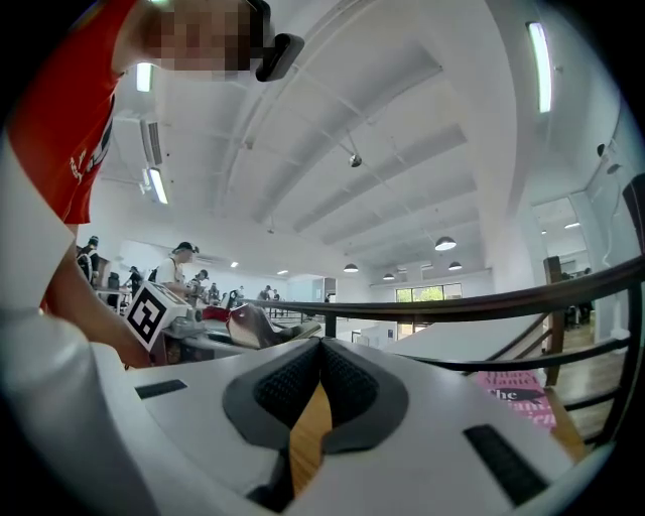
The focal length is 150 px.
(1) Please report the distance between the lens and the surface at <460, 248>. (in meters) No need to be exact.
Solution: 5.01 m
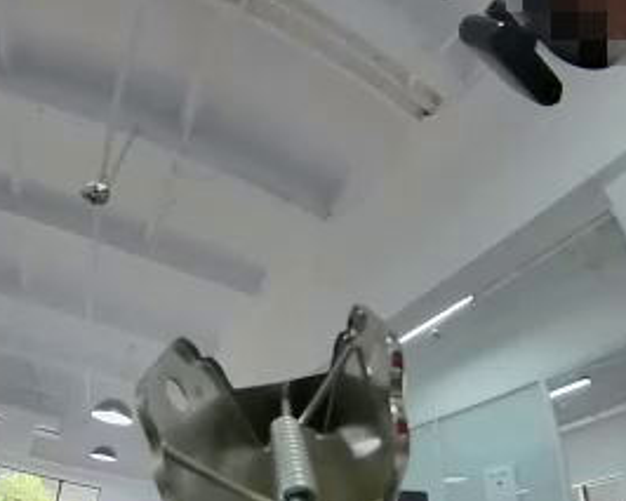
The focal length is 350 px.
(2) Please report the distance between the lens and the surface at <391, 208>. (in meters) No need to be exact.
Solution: 2.32 m
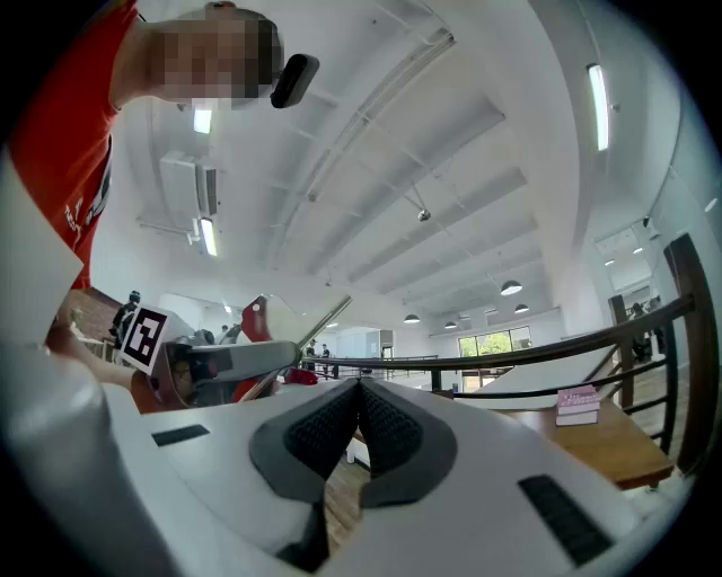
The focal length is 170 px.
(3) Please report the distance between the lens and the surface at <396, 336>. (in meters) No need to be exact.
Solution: 6.02 m
